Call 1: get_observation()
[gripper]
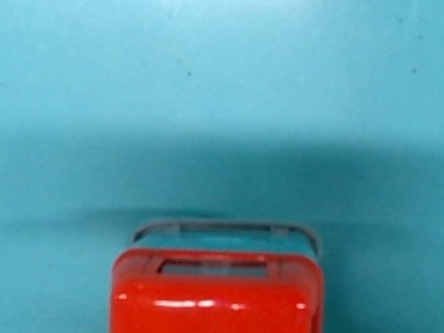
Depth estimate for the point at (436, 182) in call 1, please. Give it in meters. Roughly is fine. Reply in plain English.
I'd estimate 0.19 m.
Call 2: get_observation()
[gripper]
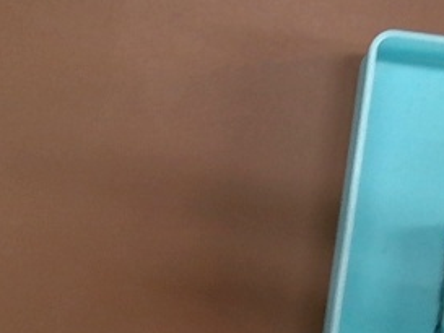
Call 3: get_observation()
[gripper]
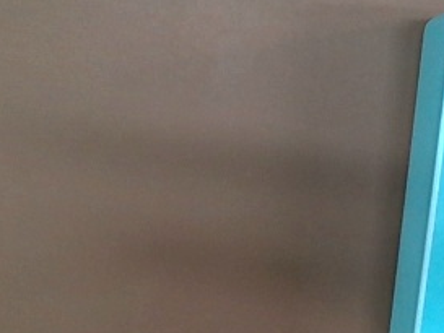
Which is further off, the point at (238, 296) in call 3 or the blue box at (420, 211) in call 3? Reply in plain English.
It's the point at (238, 296) in call 3.
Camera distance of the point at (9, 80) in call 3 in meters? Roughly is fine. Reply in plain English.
Depth: 0.54 m.
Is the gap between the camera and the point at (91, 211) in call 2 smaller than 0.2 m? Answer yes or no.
no
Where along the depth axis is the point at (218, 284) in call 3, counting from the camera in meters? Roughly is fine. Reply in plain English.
0.57 m, roughly.
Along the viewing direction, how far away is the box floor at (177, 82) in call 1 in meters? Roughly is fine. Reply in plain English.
0.19 m, roughly.
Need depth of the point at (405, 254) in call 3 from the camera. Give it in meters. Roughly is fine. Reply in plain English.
Looks like 0.52 m.
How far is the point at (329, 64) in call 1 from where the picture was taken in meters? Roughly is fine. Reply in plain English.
Maybe 0.19 m.
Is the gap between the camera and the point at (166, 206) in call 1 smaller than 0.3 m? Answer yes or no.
yes
